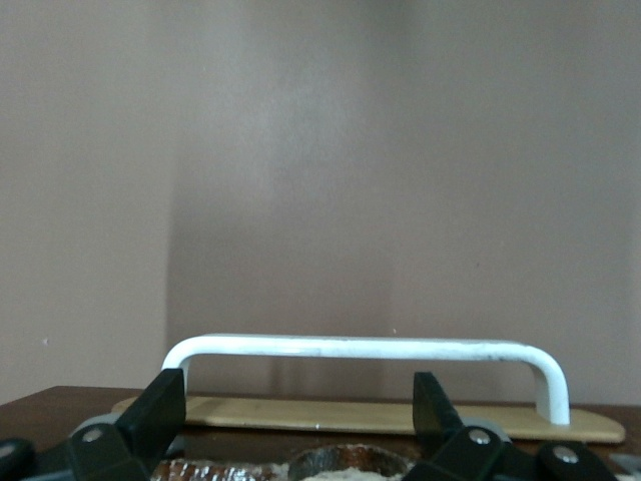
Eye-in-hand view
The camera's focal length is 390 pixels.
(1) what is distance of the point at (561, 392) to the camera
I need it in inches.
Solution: 6 in.
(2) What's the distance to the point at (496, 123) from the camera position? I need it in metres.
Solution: 0.28 m.
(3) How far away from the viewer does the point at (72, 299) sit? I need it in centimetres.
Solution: 31 cm.
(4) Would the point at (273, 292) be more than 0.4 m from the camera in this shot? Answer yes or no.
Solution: No.
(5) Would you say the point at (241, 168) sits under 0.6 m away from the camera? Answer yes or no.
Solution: Yes.
